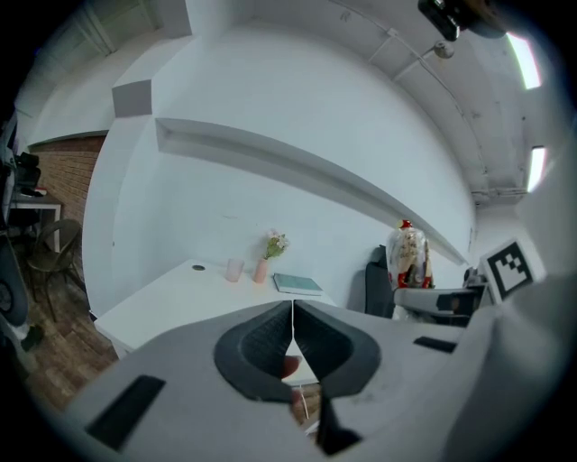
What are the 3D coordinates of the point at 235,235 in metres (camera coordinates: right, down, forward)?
(-0.305, 0.025, 0.741)

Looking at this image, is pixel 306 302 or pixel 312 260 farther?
pixel 312 260

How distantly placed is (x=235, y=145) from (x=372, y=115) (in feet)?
3.24

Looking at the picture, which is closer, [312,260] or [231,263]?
[231,263]

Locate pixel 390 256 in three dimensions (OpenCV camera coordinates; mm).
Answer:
(161, 42, 185)

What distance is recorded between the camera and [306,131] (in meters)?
0.63

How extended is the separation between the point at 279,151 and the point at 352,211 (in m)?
0.62

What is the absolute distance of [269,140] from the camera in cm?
61.3

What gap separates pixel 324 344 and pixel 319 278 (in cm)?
86.2

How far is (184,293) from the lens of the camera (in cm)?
38.3

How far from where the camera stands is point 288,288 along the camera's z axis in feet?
2.12

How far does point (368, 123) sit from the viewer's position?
2.335 feet

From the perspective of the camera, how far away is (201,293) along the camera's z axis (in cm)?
42.5

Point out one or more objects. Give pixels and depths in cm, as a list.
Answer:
- bread bag [408,255]: 15.4 cm

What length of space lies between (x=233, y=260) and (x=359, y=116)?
1.17m

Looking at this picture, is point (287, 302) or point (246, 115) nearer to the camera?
point (287, 302)

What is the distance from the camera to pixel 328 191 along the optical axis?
2.752ft

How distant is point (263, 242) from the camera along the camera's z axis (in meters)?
0.78
